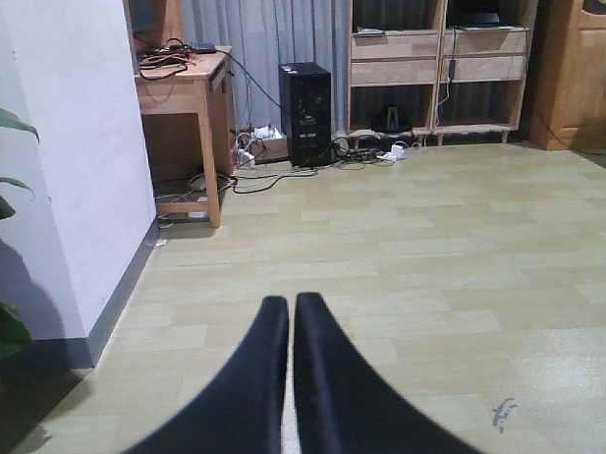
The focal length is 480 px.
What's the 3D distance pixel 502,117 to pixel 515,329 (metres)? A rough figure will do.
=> 2.4 m
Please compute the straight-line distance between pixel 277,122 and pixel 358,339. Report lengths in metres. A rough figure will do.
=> 2.4 m
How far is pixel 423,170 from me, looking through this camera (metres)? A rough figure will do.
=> 3.0 m
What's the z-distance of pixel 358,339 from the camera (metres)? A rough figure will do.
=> 1.6 m
